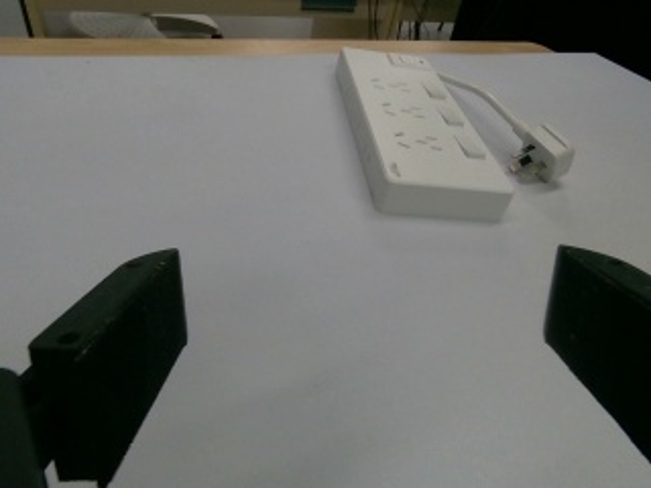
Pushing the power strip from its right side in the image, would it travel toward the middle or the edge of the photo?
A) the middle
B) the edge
A) the middle
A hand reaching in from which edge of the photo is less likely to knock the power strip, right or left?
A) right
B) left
B) left
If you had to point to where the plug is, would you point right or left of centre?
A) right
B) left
A) right
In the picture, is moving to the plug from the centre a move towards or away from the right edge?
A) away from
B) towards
B) towards
